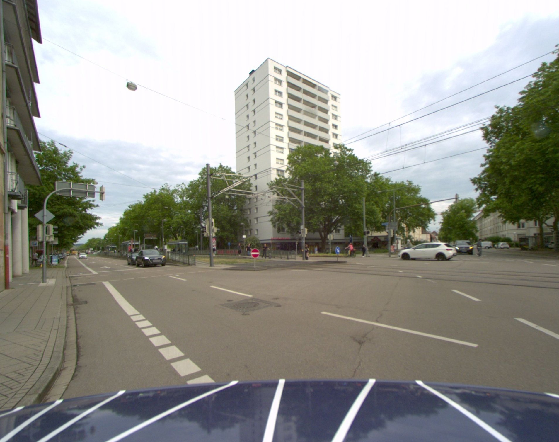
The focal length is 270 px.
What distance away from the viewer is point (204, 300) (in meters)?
8.58

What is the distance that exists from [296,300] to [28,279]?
18.0 meters

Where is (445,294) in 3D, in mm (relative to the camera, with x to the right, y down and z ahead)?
(5014, 2227, 7819)

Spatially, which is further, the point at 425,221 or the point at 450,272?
the point at 425,221

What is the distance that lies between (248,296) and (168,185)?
76.3 metres

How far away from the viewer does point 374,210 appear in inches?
1773

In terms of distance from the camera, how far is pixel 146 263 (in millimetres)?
23183

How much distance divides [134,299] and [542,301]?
12.2 metres

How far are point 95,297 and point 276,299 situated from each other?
7.09 m

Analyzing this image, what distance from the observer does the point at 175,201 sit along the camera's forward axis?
235ft

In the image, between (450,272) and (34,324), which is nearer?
(34,324)

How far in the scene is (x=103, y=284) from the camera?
1359cm

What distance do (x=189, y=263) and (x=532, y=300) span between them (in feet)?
71.7

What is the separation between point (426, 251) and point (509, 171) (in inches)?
439

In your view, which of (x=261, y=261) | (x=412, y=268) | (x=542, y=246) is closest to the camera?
(x=412, y=268)

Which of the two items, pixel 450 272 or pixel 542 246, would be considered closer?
pixel 450 272

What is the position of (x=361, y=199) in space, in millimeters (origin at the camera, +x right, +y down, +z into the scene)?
(14740, -3800, 48302)

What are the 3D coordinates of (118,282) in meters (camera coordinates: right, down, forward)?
(-8.67, 3.32, 14.23)

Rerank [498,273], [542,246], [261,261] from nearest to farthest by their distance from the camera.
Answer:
[498,273], [261,261], [542,246]

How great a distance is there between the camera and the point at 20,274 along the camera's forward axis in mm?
17157

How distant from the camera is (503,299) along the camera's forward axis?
22.6ft

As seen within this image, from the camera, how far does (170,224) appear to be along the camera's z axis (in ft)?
224

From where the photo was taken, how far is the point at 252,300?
8120 millimetres
